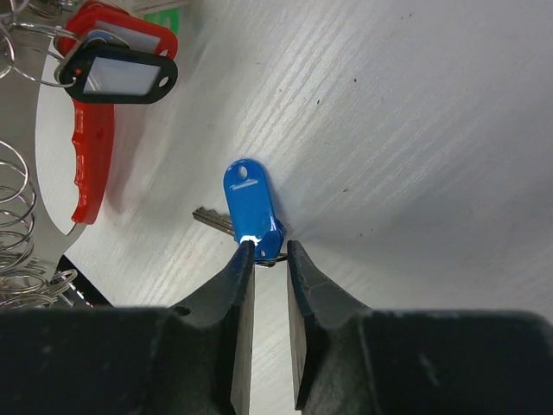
Question: Which direction should a lid resting on the blue tag seen at (256,224) be shifted in the image to cover the black-framed tag seen at (110,73) instead, left or right?
Answer: left

Question: To hide the black-framed tag seen at (110,73), which half of the photo should you cover, the right or left?
Answer: left

